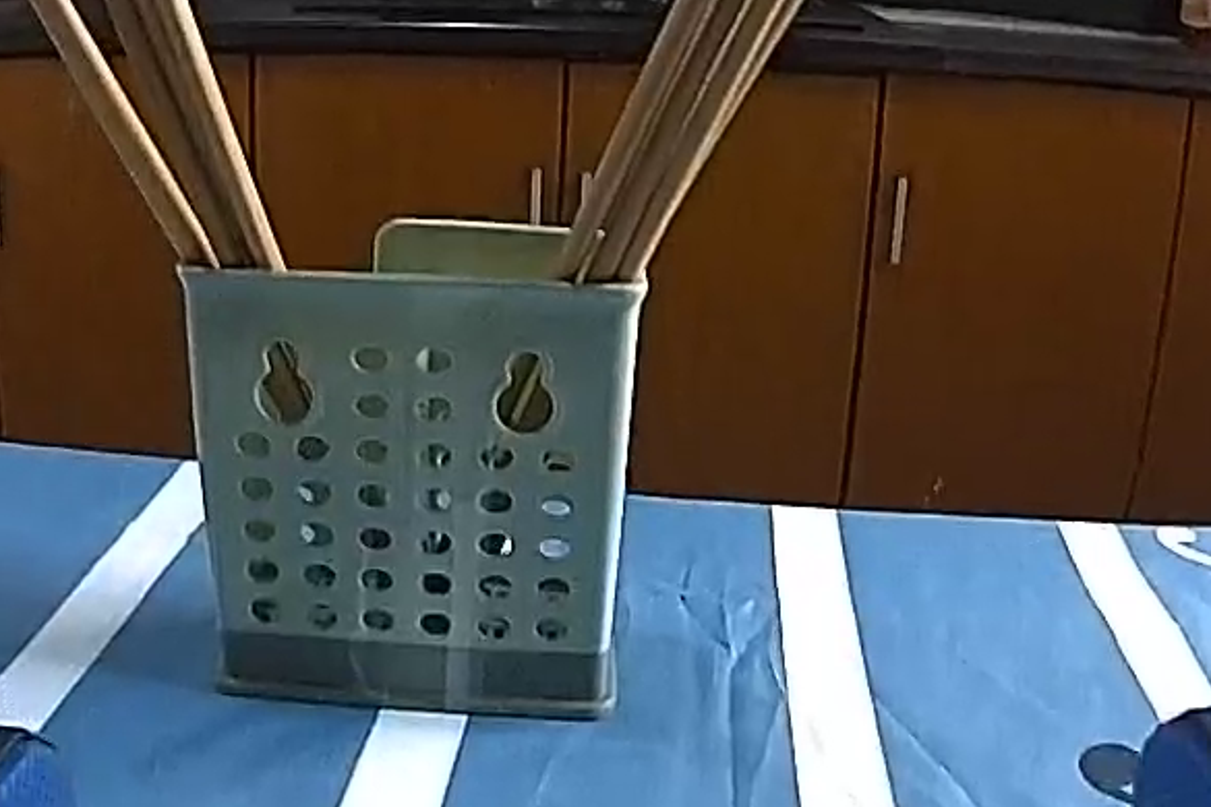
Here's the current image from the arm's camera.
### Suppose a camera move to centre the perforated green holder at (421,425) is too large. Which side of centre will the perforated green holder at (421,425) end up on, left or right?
Right.

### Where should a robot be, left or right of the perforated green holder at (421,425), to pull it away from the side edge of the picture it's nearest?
Right.

